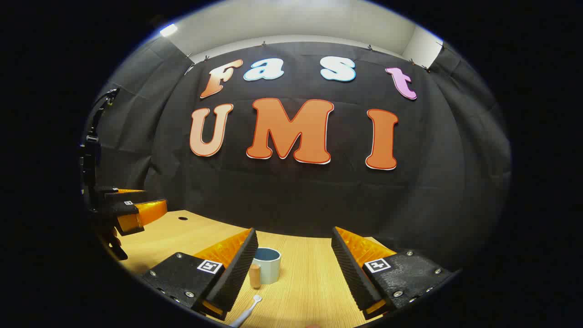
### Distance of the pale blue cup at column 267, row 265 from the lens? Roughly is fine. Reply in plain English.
Seen from the camera, the pale blue cup at column 267, row 265 lies at a depth of 239 millimeters.

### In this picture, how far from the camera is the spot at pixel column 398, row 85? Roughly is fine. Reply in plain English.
The photo places the spot at pixel column 398, row 85 at a depth of 502 millimeters.

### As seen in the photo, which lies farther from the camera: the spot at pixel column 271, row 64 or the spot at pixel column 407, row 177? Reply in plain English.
Of the spot at pixel column 271, row 64 and the spot at pixel column 407, row 177, the one farther from the camera is the spot at pixel column 271, row 64.

